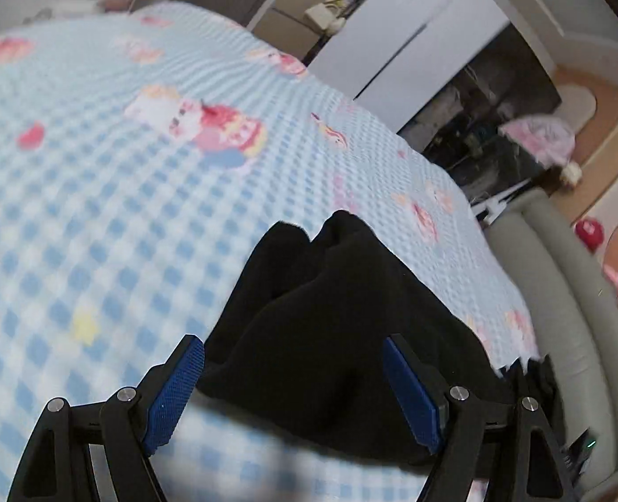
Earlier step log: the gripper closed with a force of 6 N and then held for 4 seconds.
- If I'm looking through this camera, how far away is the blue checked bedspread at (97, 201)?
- approx. 17.9 centimetres
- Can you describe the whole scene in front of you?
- A dark, bunched-up piece of fabric lies on a bed covered in blue and white checks with colourful cartoon prints, and the two fingers of your gripper are at the bottom of the view. A grey padded bed edge or headboard runs along the right side. Behind the bed are white panels, a dark glossy area and some blurry pink and red items.
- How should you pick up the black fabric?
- Pinch a raised fold between your fingers and lift it slowly, so you don't grab the bed cover too.
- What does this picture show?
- It shows a gripper with blue pads reaching toward a bunched-up piece of black fabric on a bed with a blue and white checked cover.
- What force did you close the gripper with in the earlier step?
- You closed the gripper with a force of 6 N.
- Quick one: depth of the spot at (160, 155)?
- approx. 25.2 centimetres
